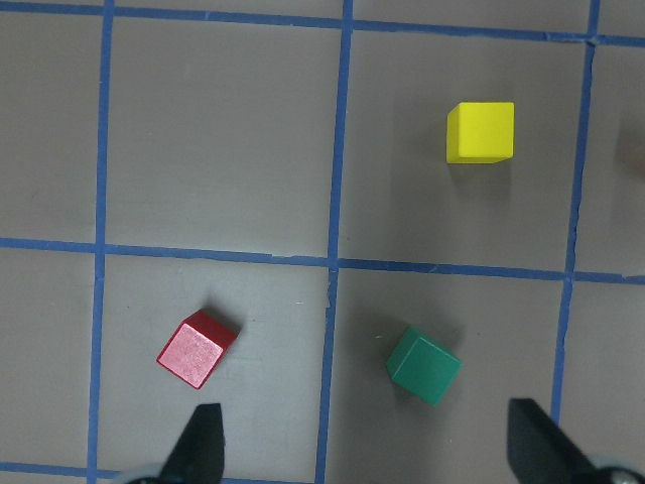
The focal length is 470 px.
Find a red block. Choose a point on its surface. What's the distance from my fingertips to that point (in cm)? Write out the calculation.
Where the fingertips would meet: pixel (361, 411), depth ~ 16.0 cm
Red block: pixel (200, 342), depth ~ 43.0 cm
Ahead = object depth - fingertip depth = 43.0 - 16.0 = 27.0 cm
Right of the fingertips ~ -12.7 cm
Down from the fingertips ~ 3.3 cm
Distance = sqrt(ahead**2 + right**2 + down**2) = sqrt(27.0**2 + (-12.7)**2 + 3.3**2) = 30.0 cm
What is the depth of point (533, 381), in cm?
48.4
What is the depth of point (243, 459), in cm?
49.1
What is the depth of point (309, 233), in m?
0.476
